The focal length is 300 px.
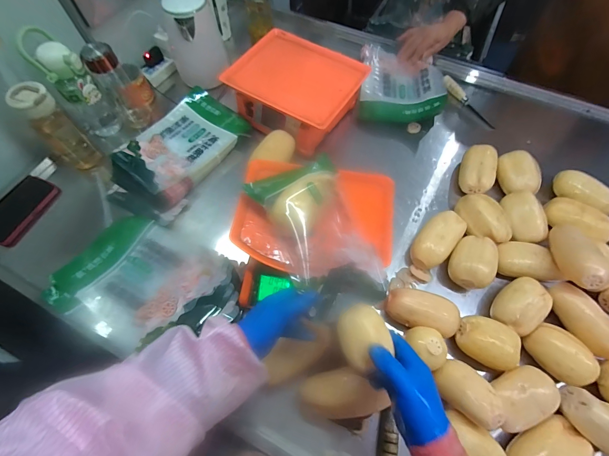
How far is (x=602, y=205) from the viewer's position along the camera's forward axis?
2.081 feet

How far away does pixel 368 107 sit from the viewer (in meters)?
0.799

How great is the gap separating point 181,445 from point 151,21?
0.992m

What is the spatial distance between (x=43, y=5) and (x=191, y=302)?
2.282 feet

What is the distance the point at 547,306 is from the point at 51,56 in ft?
3.605

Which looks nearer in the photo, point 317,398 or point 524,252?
point 317,398

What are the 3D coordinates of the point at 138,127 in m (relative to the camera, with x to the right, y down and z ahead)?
(-0.447, -0.269, 0.809)

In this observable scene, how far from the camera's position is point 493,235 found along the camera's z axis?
606 millimetres

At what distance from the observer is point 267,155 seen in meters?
0.696

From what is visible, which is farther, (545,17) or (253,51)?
(545,17)

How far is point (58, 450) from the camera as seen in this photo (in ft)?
0.788

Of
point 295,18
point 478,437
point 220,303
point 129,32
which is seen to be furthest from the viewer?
point 295,18

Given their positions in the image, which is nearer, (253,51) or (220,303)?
(220,303)

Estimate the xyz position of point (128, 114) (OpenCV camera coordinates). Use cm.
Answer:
(-46.6, -30.0, 79.7)

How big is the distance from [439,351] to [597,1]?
1104 millimetres

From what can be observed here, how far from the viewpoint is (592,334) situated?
20.70 inches

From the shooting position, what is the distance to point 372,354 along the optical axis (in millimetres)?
372

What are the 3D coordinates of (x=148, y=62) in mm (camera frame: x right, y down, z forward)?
(-437, -463, 841)

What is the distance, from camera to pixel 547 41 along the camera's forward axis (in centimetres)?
98.4

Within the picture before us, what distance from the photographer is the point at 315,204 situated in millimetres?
500

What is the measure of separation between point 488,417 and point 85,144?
3.165 ft

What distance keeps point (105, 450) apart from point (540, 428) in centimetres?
59.7

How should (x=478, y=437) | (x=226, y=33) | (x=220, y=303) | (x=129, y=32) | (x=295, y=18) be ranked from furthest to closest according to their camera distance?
(x=295, y=18), (x=226, y=33), (x=129, y=32), (x=220, y=303), (x=478, y=437)
